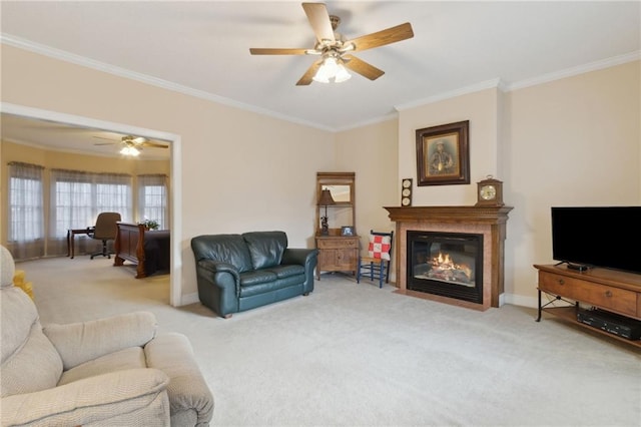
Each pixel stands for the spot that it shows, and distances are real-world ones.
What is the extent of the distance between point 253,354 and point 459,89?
400 centimetres

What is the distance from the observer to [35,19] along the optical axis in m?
2.60

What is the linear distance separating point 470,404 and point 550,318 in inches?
86.2

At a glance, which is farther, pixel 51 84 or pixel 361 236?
pixel 361 236

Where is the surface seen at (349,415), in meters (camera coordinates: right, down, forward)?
(0.17, 1.22, 1.87)

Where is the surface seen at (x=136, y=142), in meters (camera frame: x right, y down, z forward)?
(-3.80, -1.46, 6.41)

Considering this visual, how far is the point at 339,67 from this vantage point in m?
2.62

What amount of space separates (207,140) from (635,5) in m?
4.50

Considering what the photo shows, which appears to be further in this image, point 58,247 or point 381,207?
point 58,247

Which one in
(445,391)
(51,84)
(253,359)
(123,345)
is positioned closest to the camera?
(123,345)

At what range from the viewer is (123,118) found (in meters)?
3.57

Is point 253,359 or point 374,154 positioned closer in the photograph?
point 253,359

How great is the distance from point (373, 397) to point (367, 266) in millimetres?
3393

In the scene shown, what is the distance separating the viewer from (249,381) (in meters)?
2.25

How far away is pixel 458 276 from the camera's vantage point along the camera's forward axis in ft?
13.9

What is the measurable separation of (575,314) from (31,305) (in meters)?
4.34

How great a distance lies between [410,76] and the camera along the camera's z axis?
3.72 metres

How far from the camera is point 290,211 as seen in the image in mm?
5426

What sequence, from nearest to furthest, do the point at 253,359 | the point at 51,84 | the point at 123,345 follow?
the point at 123,345 → the point at 253,359 → the point at 51,84

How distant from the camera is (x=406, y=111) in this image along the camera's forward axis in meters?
4.74

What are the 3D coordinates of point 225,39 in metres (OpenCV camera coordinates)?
(-0.88, -1.62, 2.90)

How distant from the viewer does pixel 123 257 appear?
6617 mm

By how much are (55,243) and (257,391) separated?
335 inches
